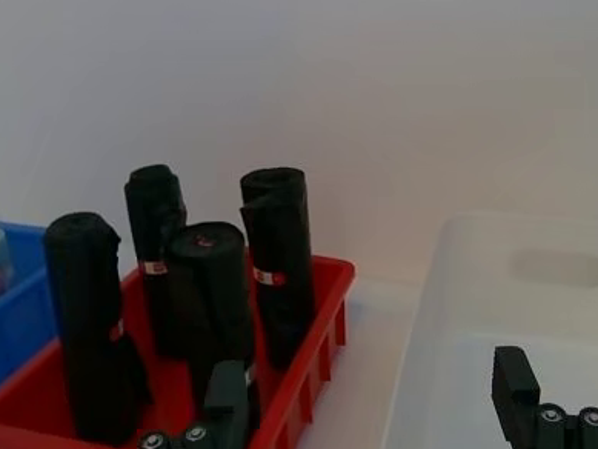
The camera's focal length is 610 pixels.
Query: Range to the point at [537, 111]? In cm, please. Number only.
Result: 49.9
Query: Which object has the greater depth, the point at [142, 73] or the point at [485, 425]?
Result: point at [142, 73]
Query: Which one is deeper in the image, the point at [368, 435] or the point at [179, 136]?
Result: point at [179, 136]
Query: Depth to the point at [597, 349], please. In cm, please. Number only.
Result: 48.7
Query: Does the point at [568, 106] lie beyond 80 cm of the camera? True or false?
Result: False
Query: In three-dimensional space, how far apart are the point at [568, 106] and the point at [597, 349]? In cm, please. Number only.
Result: 20.5
